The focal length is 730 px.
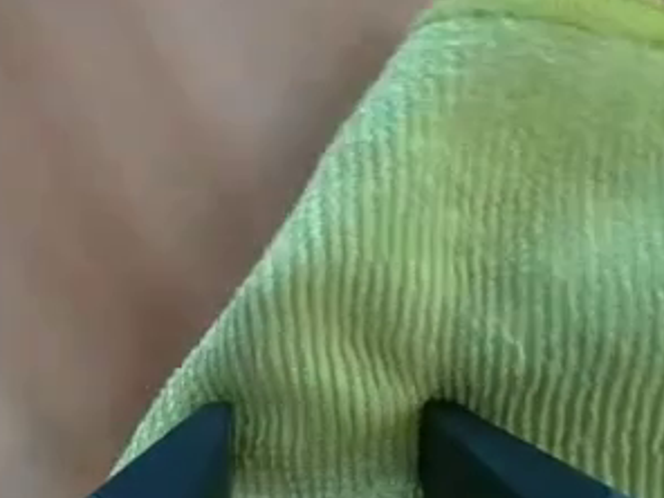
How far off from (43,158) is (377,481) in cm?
6.8

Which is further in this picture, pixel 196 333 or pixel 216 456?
pixel 196 333

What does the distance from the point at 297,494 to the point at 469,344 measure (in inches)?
1.30

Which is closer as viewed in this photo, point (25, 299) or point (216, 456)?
point (216, 456)

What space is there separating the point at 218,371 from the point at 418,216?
0.035 meters

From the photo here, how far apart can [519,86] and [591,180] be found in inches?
0.62

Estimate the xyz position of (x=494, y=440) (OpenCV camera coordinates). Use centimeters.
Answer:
(2.0, 2.4, 9.0)

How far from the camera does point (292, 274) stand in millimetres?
98

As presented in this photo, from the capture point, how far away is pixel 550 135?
10.0cm

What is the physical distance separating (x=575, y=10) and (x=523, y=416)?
0.175 ft

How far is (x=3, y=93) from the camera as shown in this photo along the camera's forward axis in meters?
0.104

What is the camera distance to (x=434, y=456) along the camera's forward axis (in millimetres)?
98

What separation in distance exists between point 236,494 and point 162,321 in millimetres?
27

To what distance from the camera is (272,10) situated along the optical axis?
10.1cm

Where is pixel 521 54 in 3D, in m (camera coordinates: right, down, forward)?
(0.024, -0.025, 0.099)

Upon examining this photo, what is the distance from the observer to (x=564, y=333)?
0.099 metres

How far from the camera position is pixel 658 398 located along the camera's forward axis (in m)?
0.100

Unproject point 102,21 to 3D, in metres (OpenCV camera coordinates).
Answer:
(-0.033, -0.032, 0.103)

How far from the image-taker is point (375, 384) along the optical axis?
0.333 feet

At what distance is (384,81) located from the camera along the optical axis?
100 millimetres
